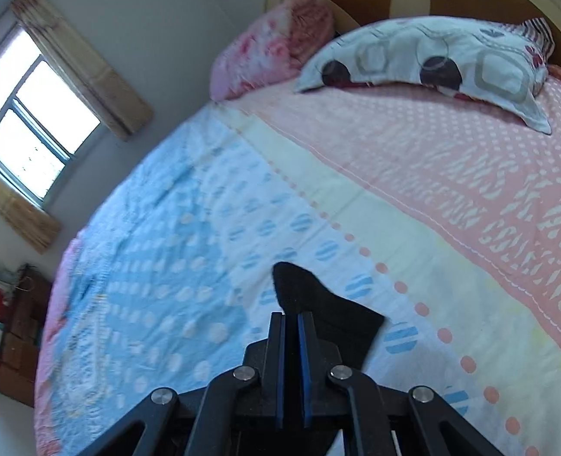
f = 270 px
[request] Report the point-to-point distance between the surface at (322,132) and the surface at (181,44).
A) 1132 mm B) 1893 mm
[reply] B) 1893 mm
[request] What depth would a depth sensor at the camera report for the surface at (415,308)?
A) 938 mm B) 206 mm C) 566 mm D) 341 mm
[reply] B) 206 mm
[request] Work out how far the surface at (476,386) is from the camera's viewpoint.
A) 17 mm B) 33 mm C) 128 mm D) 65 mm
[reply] C) 128 mm
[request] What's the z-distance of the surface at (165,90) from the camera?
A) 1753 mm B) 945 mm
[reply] A) 1753 mm
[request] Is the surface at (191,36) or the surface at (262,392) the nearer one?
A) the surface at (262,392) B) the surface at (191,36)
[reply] A) the surface at (262,392)
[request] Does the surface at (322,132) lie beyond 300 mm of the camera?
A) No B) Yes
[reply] B) Yes
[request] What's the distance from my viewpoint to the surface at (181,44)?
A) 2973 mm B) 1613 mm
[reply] B) 1613 mm
